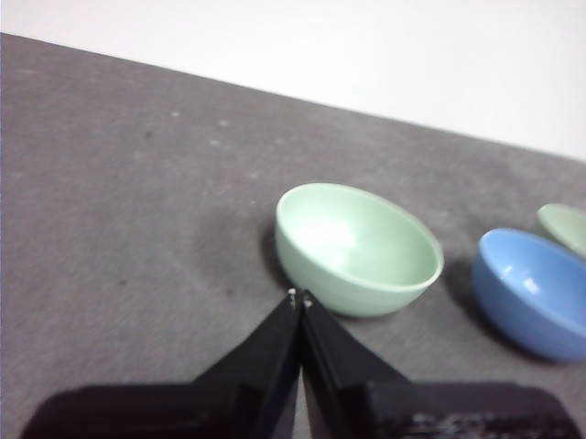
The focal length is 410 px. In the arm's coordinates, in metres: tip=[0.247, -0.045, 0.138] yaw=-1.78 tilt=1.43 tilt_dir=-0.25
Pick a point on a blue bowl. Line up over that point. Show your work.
Blue bowl: pixel (527, 279)
Spot straight below the gripper: below the image
Error right in the image: about 0.269 m
Error up in the image: about 0.238 m
Image right, in the arm's axes = (cos(yaw), sin(yaw)) = (cos(-1.78), sin(-1.78)) = (-0.208, -0.978)
Image up, in the arm's axes = (-sin(yaw), cos(yaw)) = (0.978, -0.208)
Move = error right * image right + error up * image up = 0.269 * (-0.208, -0.978) + 0.238 * (0.978, -0.208) = (0.177, -0.313) m
Target = tip + move = (0.247, -0.045) + (0.177, -0.313) = (0.424, -0.358) m
Distance to move = sqrt(0.177^2 + (-0.313)^2) = 0.360 m
Already lined up (within 0.02 m)? 0.360 >= 0.02, so no
